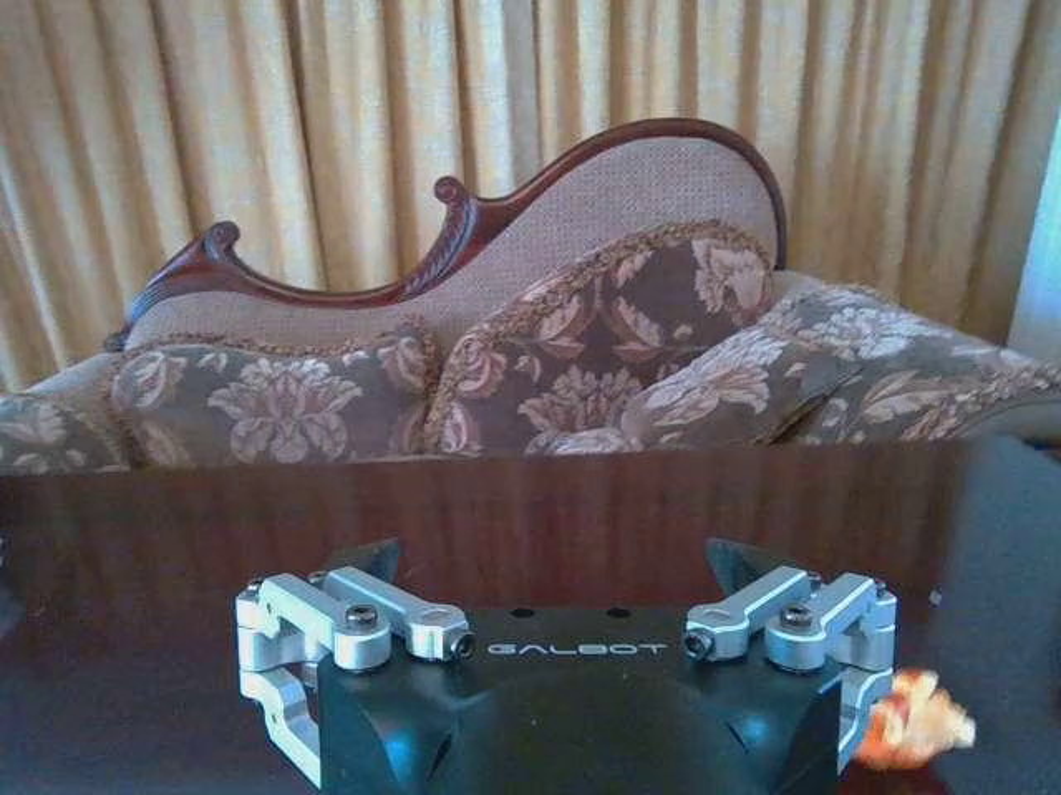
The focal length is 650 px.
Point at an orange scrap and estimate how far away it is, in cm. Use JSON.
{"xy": [910, 722], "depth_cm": 22.9}
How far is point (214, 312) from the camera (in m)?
1.561
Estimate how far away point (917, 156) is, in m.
2.014
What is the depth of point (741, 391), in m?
1.045
